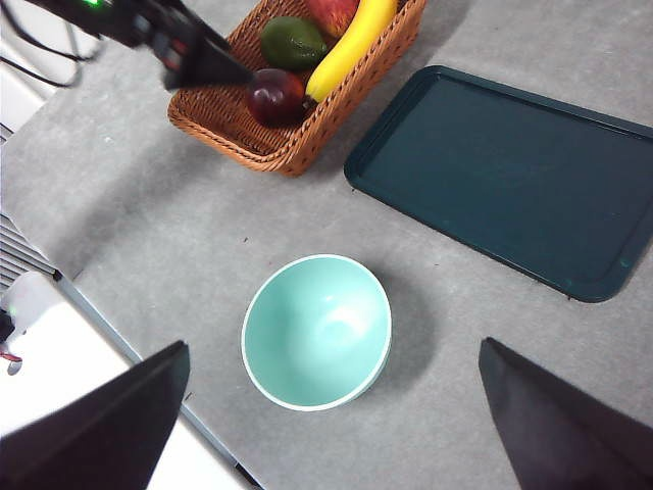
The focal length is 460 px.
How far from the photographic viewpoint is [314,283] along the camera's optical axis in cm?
39.6

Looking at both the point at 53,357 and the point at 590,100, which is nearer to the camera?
the point at 590,100

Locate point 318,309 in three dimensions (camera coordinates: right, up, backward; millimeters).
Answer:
(-14, -58, -404)

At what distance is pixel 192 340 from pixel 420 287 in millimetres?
222

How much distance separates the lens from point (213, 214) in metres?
0.505

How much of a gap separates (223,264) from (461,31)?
1.185ft

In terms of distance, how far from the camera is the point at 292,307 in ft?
1.298

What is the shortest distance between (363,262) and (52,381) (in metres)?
0.340

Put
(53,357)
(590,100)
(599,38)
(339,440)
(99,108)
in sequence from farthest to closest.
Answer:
(99,108) → (53,357) → (599,38) → (590,100) → (339,440)

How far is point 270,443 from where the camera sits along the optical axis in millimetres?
373

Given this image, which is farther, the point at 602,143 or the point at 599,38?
the point at 599,38

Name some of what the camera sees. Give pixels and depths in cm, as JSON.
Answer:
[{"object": "dark tray", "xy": [510, 174], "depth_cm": 40.8}, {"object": "teal bowl", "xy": [317, 331], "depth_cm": 40.1}]

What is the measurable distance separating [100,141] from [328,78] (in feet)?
1.149

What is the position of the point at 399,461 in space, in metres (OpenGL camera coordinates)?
(0.047, -0.159, -0.337)

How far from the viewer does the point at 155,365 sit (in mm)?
105

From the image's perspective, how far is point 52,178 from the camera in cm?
62.5

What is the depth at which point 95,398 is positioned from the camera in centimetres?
9.1

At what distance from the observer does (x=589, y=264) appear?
35.2cm
